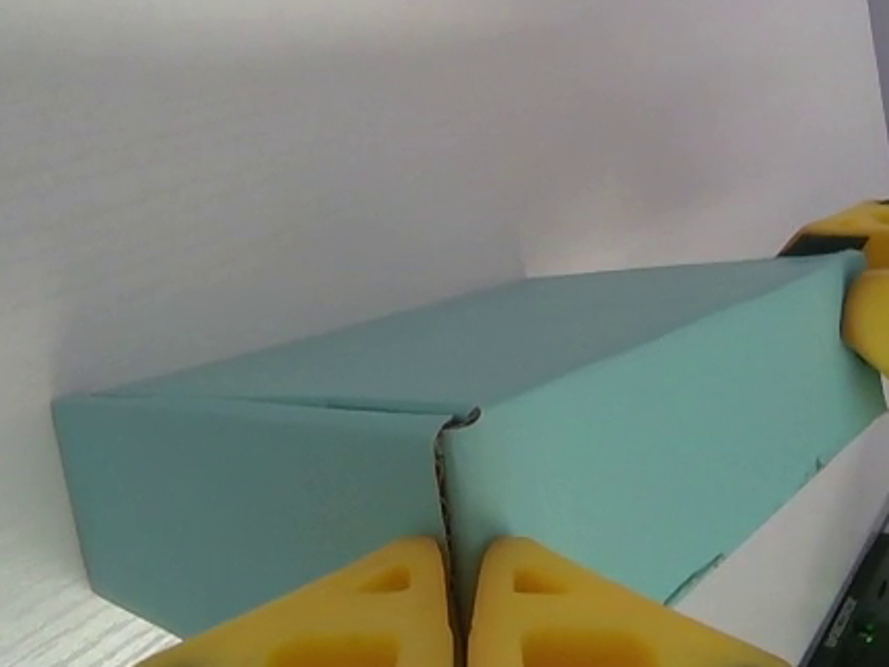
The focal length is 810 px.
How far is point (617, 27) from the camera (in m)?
0.310
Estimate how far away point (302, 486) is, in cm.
10.9
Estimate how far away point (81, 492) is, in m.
0.151
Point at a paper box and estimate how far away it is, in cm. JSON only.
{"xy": [623, 420], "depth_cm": 11.4}
